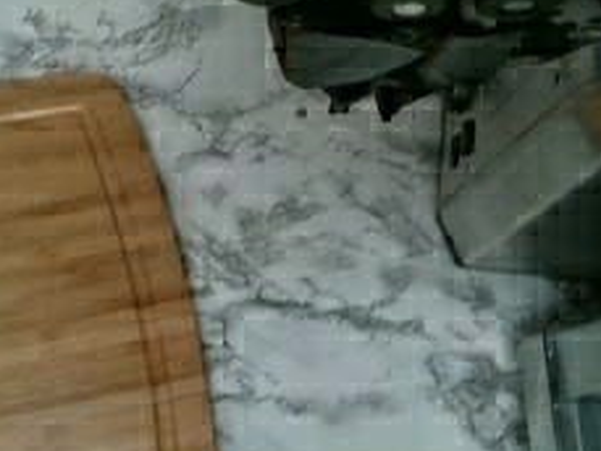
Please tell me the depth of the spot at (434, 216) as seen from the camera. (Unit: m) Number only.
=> 0.429
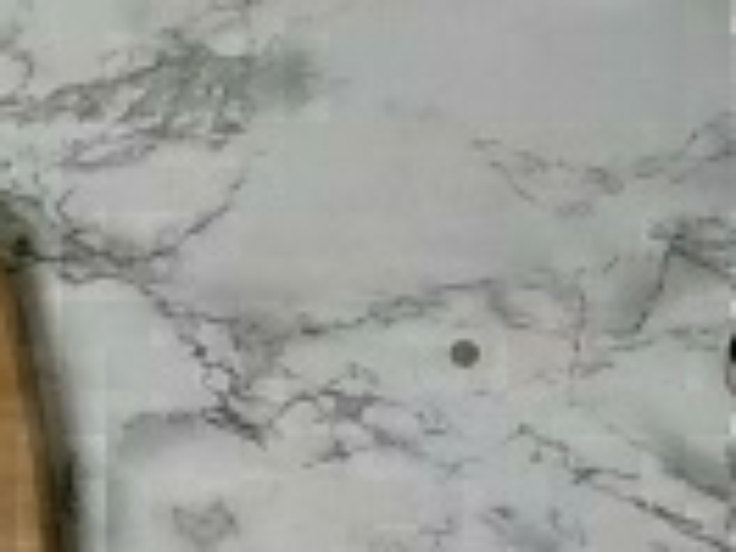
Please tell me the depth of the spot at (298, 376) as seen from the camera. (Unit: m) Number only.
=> 0.370
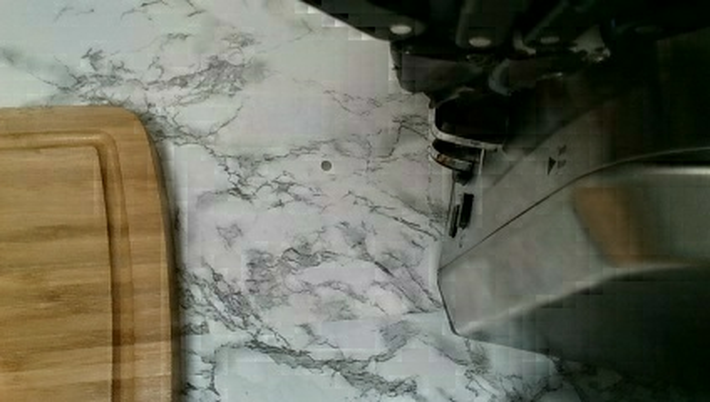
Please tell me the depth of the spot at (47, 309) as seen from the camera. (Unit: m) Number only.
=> 0.236
